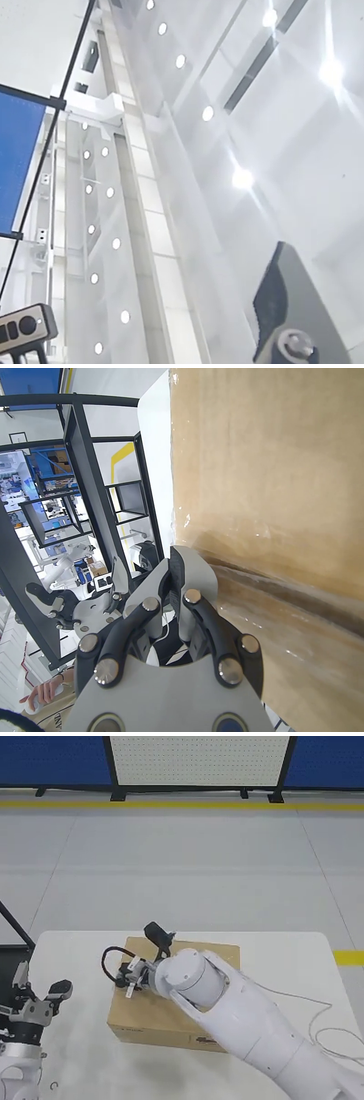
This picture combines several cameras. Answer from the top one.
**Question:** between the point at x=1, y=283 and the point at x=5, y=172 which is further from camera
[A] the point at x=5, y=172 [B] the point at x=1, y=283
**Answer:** B

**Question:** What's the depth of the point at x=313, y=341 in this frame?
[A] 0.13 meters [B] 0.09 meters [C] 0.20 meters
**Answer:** B

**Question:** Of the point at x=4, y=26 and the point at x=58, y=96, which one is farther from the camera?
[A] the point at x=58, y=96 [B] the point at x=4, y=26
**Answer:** A

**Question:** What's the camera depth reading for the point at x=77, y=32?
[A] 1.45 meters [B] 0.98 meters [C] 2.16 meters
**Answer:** C

